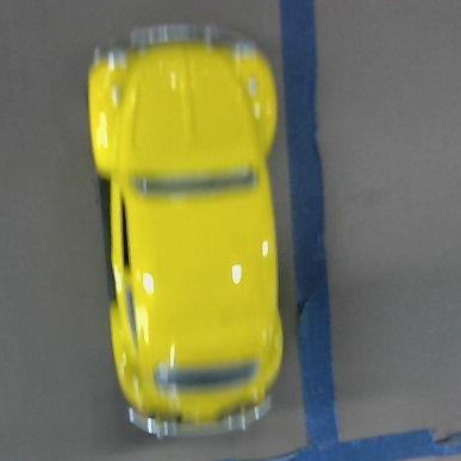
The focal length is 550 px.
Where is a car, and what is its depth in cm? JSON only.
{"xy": [184, 107], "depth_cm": 12.3}
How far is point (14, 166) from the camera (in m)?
0.157
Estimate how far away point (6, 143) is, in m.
0.155
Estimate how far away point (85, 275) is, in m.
0.163
